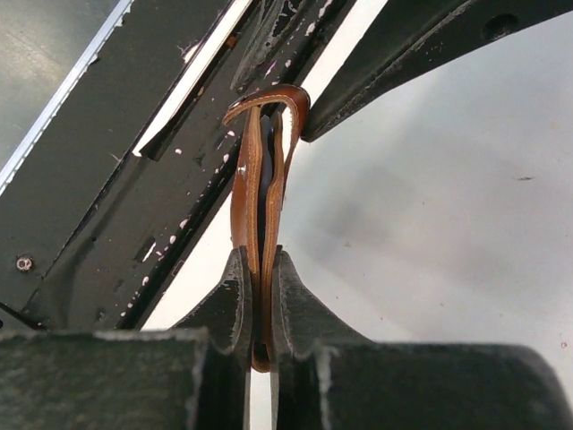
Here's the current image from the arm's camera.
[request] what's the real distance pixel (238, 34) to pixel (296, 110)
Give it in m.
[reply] My estimate is 0.165 m.
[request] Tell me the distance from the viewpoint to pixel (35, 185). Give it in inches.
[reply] Looks like 10.0 in.
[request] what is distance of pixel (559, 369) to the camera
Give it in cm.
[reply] About 26.8 cm from the camera.
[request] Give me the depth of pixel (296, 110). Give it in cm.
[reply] About 14.7 cm.
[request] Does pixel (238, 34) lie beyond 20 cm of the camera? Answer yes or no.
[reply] yes
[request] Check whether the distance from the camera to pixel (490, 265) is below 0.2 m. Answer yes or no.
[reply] no
